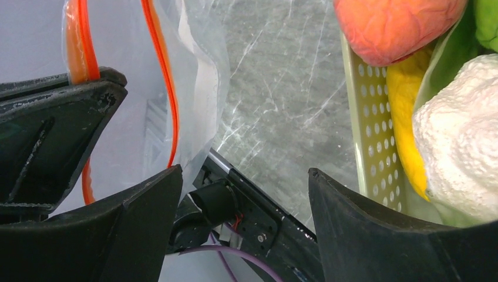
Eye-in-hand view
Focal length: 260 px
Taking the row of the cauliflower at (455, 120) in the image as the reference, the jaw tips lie below it.
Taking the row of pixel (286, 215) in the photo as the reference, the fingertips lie above it.
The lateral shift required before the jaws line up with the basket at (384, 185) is 11.1 centimetres right.
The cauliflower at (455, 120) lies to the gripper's right.
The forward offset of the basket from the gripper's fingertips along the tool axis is 2.1 centimetres.
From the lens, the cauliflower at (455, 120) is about 12.4 centimetres away.
